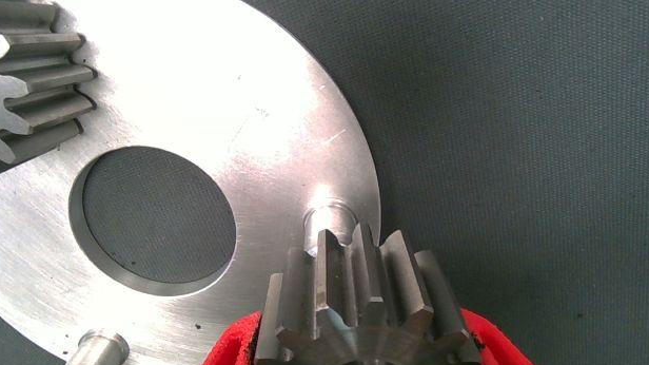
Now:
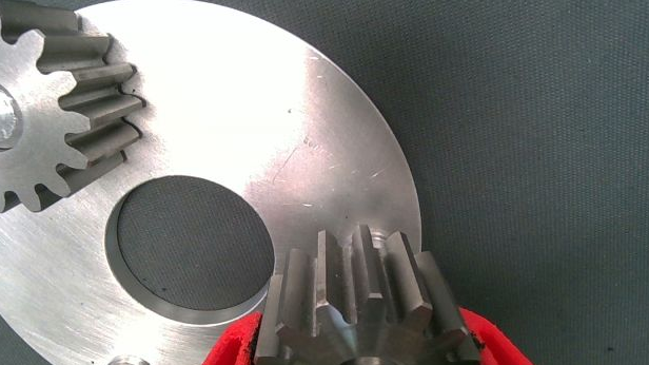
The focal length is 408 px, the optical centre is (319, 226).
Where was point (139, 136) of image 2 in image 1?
[93, 107]
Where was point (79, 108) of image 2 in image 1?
[18, 73]
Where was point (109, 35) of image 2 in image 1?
[54, 3]
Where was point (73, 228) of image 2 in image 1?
[37, 202]
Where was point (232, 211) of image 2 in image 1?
[193, 182]
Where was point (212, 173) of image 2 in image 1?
[168, 143]
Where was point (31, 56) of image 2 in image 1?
out of view
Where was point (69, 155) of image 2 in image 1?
[9, 120]
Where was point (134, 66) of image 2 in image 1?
[82, 36]
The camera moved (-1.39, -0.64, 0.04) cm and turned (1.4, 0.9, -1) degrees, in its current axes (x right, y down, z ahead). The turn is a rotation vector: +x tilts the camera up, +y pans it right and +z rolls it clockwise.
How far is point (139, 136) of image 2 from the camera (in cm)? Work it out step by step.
Match in image 1: (93, 107)
Lens distortion: small
Without the rotation = (93, 107) rotated by (-1.4, -0.9, 1) degrees = (88, 113)
Disparity in x = 88 - 139 = -51 px
Pixels from centre = 88 - 319 = -231 px
Depth = (focal length · move right - pixels from centre · move ahead) / disparity = (408 · (-1.39) - (-231) · 0.04) / (-51) = (-567.12 - (-9.24)) / (-51) = -557.88 / (-51) = 10.9 cm
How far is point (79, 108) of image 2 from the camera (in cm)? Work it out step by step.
Match in image 1: (18, 73)
Lens distortion: small
Without the rotation = (18, 73) rotated by (-1.4, -0.9, 1) degrees = (13, 77)
Disparity in x = 13 - 79 = -66 px
Pixels from centre = 13 - 319 = -306 px
Depth = (focal length · move right - pixels from centre · move ahead) / disparity = (408 · (-1.39) - (-306) · 0.04) / (-66) = (-567.12 - (-12.24)) / (-66) = -554.88 / (-66) = 8.4 cm
